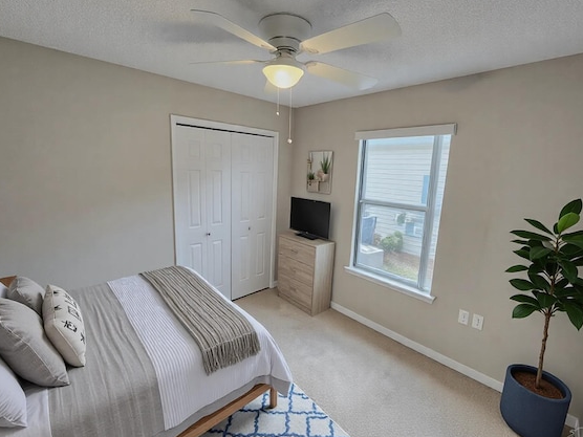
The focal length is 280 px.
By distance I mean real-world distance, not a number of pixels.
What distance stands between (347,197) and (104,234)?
7.93ft

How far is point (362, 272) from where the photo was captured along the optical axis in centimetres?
308

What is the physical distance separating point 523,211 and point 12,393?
2.97m

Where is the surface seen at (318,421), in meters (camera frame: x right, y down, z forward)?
(0.18, 1.35, 1.89)

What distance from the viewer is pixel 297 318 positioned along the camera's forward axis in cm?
317

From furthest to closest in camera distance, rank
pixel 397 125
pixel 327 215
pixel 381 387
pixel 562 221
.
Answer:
pixel 327 215
pixel 397 125
pixel 381 387
pixel 562 221

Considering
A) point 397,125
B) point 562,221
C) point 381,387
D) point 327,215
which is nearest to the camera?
point 562,221

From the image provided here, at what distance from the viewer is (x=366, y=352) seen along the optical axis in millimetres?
2628

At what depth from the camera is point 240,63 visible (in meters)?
1.50

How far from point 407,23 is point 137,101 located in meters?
2.23

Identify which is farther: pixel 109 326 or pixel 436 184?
pixel 436 184

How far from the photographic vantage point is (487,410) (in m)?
2.04

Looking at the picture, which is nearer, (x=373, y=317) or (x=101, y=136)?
(x=101, y=136)

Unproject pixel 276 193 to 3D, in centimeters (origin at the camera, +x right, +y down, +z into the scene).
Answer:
(-21, -34, 371)

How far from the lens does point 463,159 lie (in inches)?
89.0

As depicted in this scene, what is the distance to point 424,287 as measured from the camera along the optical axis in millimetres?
2658

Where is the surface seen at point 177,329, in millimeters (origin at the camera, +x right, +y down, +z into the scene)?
(-671, 652, 1656)

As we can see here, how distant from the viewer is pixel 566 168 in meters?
1.82

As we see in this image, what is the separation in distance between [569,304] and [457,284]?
2.58 feet

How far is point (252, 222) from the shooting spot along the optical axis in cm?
357

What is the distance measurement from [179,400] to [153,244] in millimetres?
1729

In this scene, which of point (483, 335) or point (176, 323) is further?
point (483, 335)

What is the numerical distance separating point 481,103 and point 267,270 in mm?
2980
